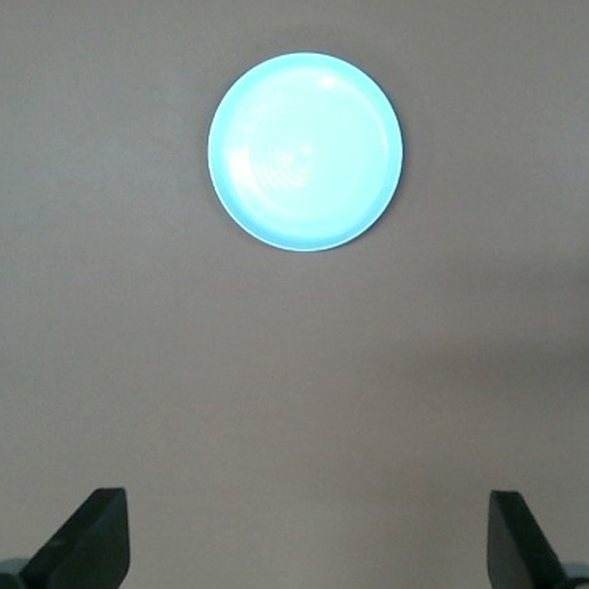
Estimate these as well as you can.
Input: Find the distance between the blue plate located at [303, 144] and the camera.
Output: 592 mm
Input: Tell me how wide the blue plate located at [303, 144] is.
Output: 184 mm
